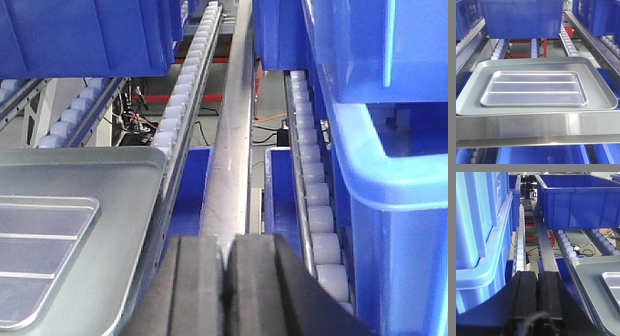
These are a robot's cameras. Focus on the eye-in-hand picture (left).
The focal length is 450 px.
what is distance of the grey tray at pixel <115, 212> to the camera
Measure in centimetres.
41.1 centimeters
Which is nearer in depth, the spot at <151, 56> or the spot at <270, 247>?
the spot at <270, 247>
camera distance: the spot at <185, 142> less than the spot at <252, 278>? Write 1 for yes and 0 for no.
0
How far apart are the grey tray at pixel <115, 212> and the spot at <309, 203> in real space, point to point in centimetres?
18.0 centimeters
How far off is the spot at <47, 138> from whoever took this picture in centimetres?
56.8 centimeters
From the spot at <270, 247>, how far is the spot at <151, 56> in centimetres?
60.4 centimeters
Less than 110 centimeters from the camera: is that where the spot at <301, 195> is? Write 1 for yes and 0 for no.
1
Given 60 centimeters, is the spot at <309, 203> nearer the camera than that? Write 1 for yes and 0 for no.
1
